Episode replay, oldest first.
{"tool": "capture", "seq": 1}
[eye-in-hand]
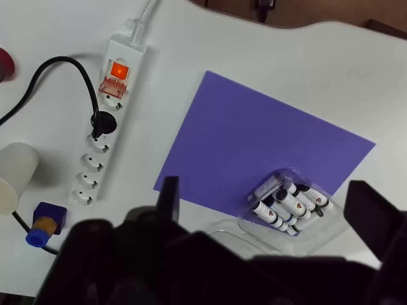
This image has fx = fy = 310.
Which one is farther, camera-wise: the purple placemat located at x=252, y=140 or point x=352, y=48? purple placemat located at x=252, y=140
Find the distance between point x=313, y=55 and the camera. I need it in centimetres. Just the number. 46.4
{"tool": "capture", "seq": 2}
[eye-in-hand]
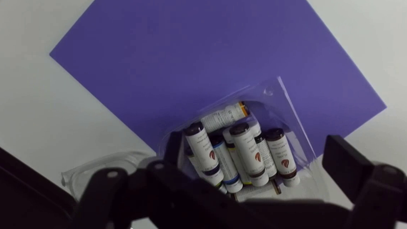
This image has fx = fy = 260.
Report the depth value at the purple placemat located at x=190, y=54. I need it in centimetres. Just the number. 30.6
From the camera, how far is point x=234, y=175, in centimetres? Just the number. 32.8
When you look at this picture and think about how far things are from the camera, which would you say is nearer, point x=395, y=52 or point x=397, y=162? point x=395, y=52
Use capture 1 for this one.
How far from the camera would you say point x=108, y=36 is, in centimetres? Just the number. 45.0
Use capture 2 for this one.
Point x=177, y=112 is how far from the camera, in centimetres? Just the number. 33.0
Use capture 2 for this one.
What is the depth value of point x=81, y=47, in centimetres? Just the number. 30.9
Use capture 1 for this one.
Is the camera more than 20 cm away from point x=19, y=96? Yes.
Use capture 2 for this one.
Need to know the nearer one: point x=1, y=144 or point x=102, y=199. point x=102, y=199
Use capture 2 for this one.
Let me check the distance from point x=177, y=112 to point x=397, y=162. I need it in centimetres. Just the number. 29.7
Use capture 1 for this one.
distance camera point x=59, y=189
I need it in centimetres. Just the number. 61.0
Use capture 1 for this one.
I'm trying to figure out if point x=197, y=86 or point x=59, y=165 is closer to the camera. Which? point x=197, y=86
